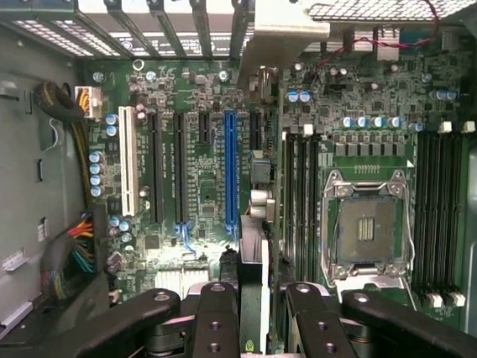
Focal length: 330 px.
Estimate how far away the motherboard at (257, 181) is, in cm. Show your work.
Physical size ≈ 31.0 cm
Edges: (90, 179), (461, 184)
Size in pixels = √((461 − 90)² + (184 − 179)²) = 371 px
Depth = focal length × physical size ÷ size in pixels = 330 × 31.0 ÷ 371 = 27.6 cm
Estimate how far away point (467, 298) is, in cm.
28.9
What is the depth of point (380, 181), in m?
0.281
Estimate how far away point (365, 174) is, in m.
0.280
